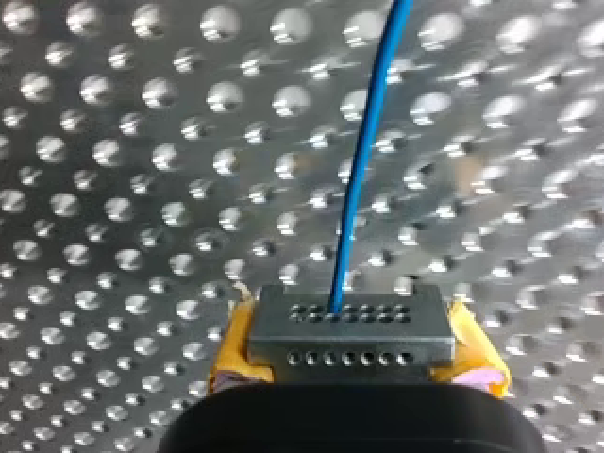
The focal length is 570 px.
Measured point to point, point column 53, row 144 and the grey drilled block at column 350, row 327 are 12.7 cm apart.
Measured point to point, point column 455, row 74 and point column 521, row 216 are 4.7 cm apart.
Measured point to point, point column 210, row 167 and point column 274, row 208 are 2.4 cm apart.
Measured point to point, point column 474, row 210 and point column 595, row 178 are 3.4 cm apart.
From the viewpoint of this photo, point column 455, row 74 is 15.1 cm away.
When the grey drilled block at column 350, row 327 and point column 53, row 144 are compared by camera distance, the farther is point column 53, row 144.
